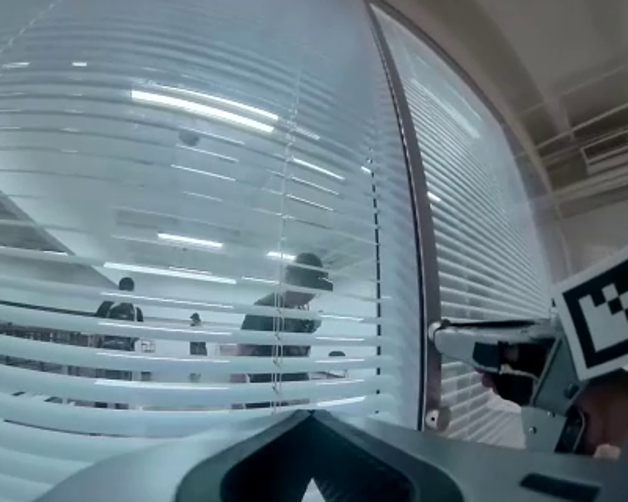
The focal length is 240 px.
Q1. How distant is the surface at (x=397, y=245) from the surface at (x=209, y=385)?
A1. 0.235 meters.

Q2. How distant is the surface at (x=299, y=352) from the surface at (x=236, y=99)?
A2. 0.251 meters.

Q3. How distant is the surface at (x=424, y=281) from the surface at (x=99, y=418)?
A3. 0.311 meters.

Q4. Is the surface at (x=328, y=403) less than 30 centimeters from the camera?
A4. Yes.

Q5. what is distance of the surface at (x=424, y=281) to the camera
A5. 0.251 meters.

